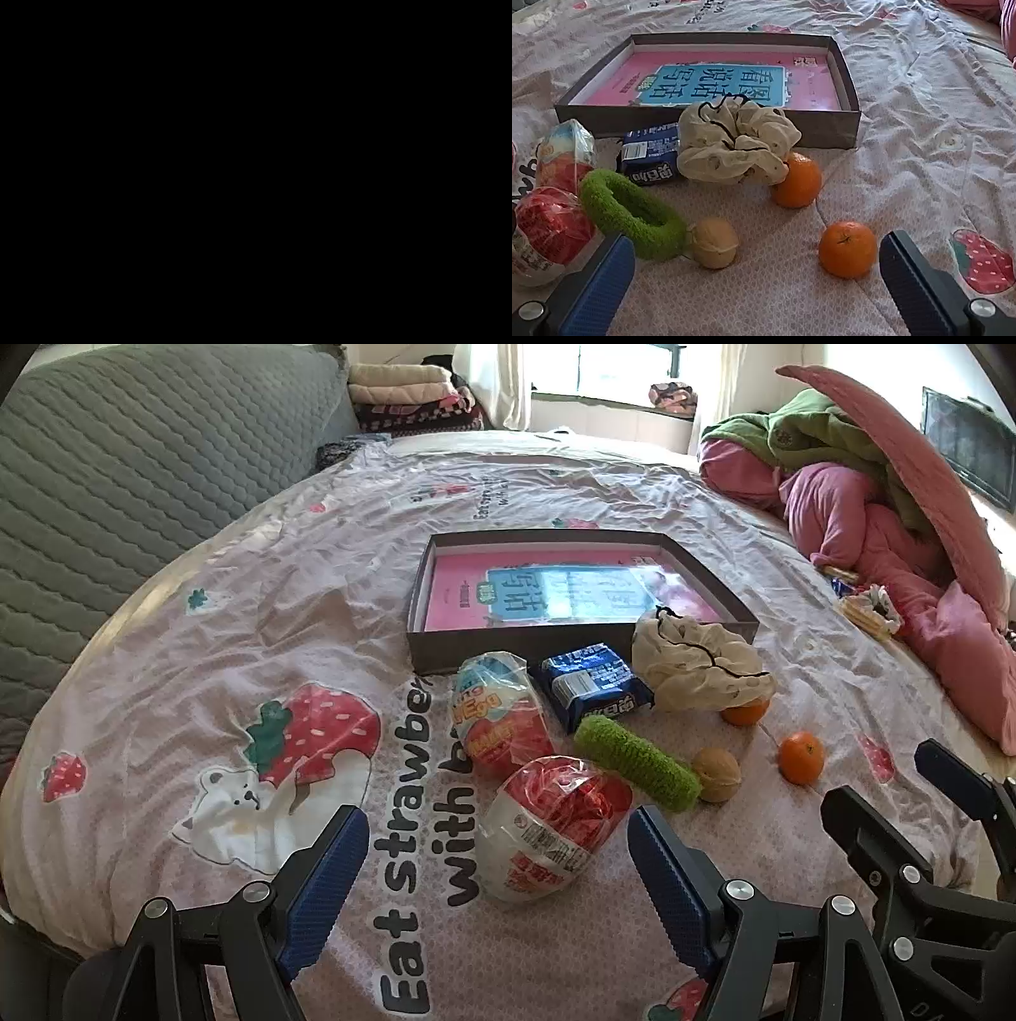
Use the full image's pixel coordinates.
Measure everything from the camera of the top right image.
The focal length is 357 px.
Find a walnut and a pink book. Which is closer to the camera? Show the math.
Walnut: at (713, 243), depth: about 20.9 cm
Pink book: at (716, 83), depth: about 42.3 cm
Comparison: 20.9 < 42.3
Answer: walnut
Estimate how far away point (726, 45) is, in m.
0.51
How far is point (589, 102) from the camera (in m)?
0.39
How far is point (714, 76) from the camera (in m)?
0.44
